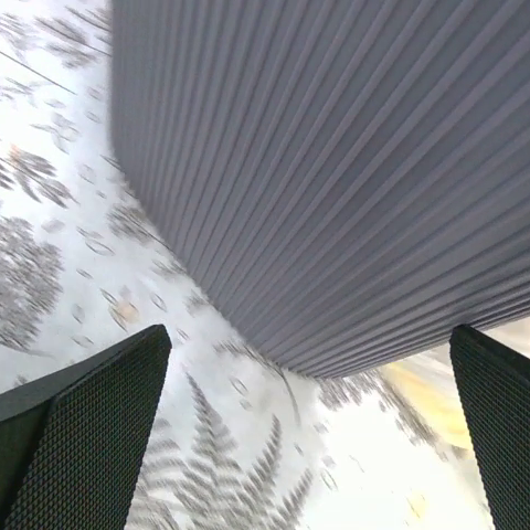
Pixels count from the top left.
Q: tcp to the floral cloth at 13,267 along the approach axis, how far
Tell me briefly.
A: Around 4.3 centimetres forward.
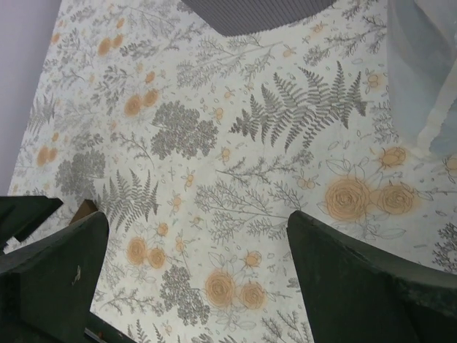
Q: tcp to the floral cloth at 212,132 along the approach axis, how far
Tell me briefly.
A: Around 23.6 centimetres forward.
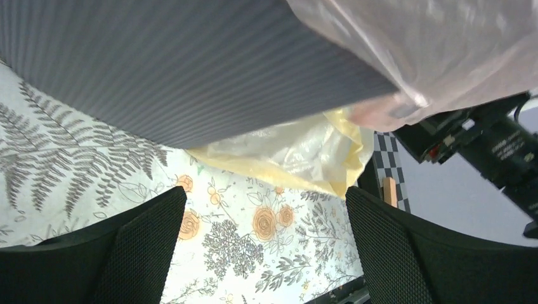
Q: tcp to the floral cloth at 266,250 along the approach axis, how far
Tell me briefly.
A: Around 4.1 centimetres forward.
